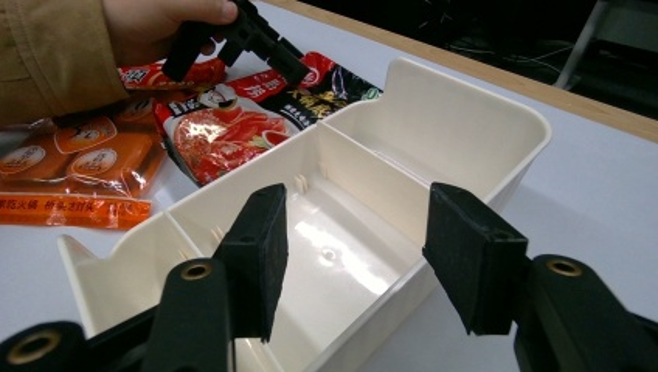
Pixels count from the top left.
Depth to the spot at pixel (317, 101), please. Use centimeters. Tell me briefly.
That's 33.3 centimetres.
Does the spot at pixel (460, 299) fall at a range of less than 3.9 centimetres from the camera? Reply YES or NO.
NO
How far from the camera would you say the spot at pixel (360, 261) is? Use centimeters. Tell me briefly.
Depth: 23.1 centimetres.
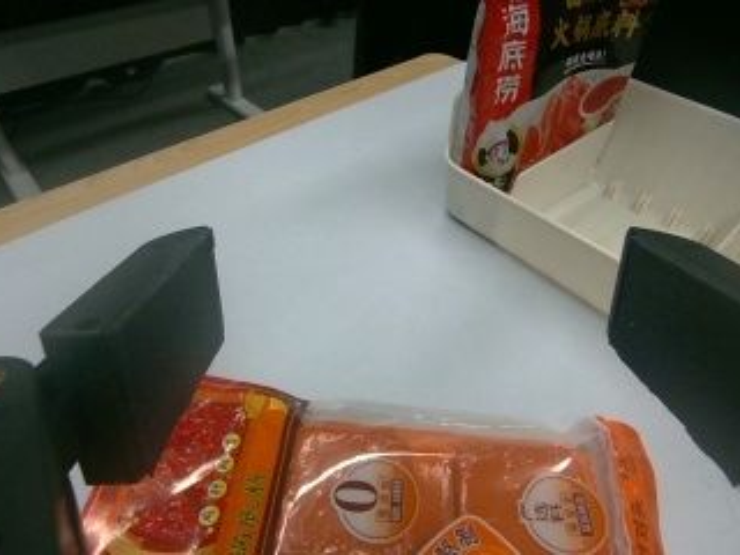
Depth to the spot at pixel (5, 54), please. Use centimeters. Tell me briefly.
That's 135.3 centimetres.
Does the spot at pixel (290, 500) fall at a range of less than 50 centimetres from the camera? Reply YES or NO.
YES
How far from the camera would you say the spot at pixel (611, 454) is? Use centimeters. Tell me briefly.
Depth: 24.0 centimetres.
